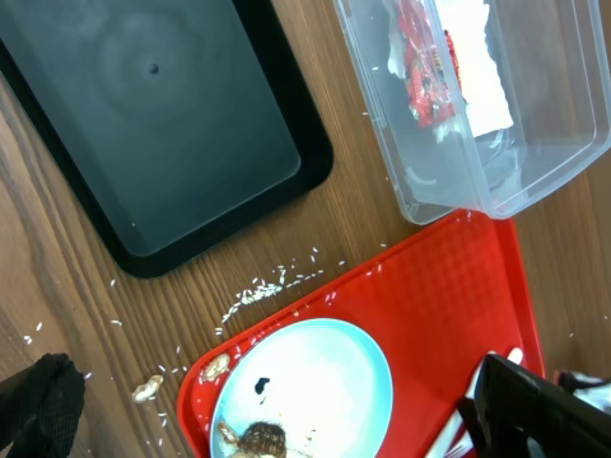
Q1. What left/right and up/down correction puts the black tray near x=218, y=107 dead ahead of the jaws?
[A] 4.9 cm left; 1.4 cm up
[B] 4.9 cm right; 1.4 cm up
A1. A

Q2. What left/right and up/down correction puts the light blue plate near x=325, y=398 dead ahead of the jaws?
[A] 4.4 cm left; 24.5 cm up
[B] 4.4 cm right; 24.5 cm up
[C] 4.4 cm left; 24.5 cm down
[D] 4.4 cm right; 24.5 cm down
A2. D

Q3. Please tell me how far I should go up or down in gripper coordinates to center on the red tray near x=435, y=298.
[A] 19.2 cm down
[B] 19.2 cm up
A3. A

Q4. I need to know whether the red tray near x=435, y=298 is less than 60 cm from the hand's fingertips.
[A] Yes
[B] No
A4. A

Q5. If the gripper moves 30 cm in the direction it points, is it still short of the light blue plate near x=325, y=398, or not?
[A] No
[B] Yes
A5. A

